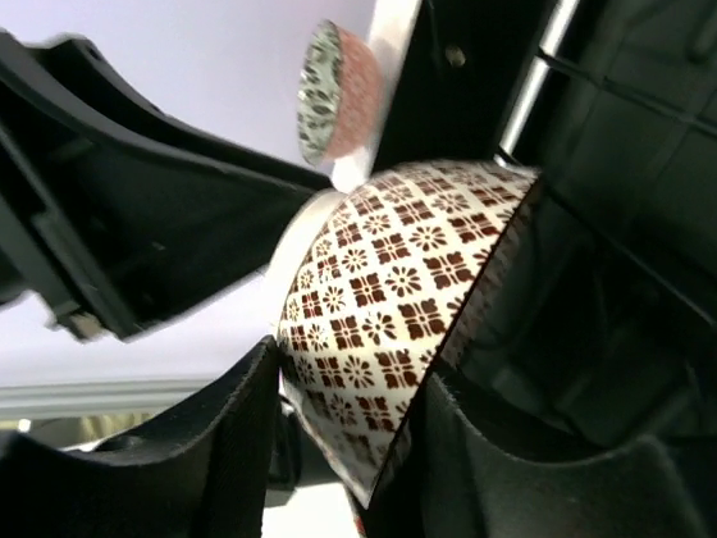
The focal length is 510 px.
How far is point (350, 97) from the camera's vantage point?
0.388m

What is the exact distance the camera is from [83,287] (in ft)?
0.508

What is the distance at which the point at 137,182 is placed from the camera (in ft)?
0.502

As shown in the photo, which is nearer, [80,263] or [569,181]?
[80,263]

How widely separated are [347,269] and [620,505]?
8.5 cm

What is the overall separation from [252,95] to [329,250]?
44.2 centimetres

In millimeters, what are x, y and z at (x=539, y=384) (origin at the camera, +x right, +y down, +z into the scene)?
(75, 48, 209)

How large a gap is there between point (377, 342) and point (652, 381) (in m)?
0.107

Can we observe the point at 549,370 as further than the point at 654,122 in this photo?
Yes

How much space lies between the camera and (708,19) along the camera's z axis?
0.150m

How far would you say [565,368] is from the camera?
197mm

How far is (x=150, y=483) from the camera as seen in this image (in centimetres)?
5.3

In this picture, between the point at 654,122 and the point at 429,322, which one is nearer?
the point at 429,322

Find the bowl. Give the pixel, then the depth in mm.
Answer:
[402, 267], 115 mm

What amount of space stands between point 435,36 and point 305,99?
1.155 feet

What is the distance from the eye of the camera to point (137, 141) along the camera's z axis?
0.497 feet

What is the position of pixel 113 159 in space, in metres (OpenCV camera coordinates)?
(-0.074, -0.033, 0.150)

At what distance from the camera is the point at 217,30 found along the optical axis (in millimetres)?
474
